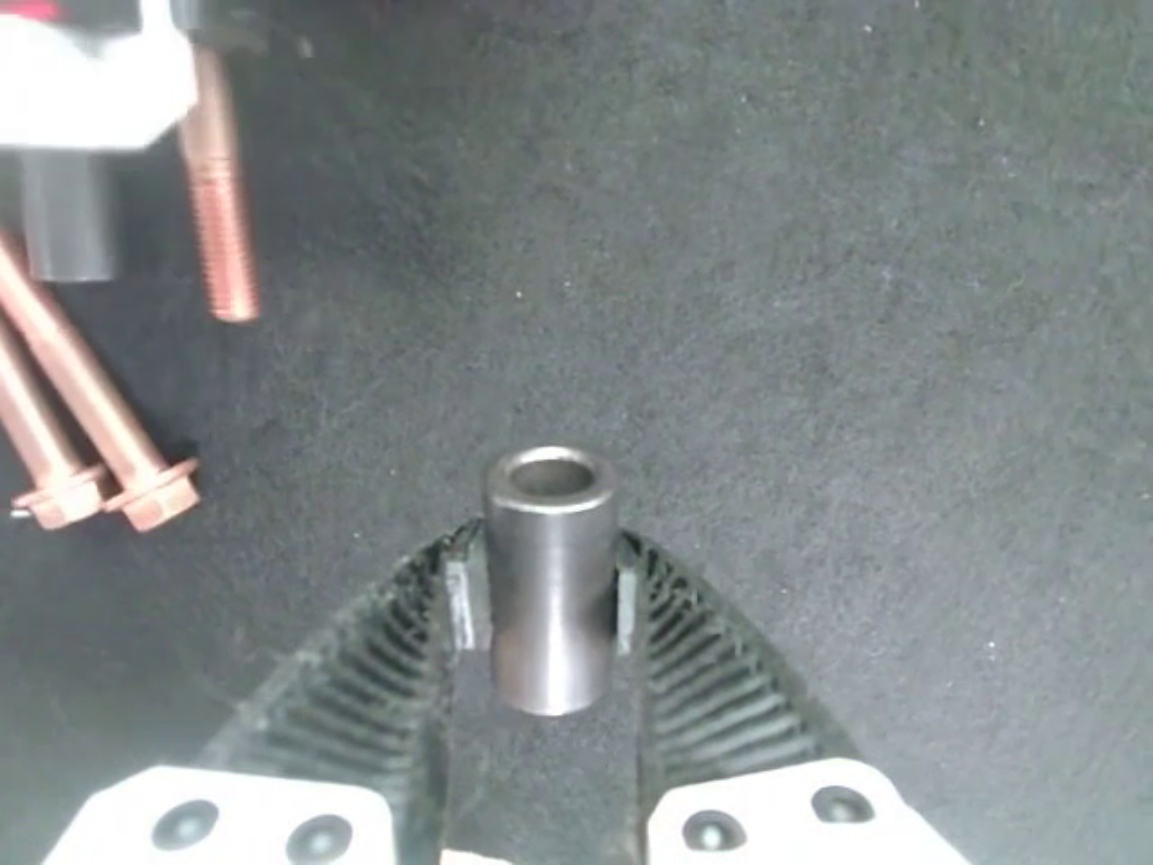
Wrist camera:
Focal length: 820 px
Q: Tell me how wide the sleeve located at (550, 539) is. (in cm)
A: 1.8 centimetres.
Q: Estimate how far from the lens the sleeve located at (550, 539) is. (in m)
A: 0.112 metres.
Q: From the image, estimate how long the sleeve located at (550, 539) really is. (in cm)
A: 4.1 centimetres.
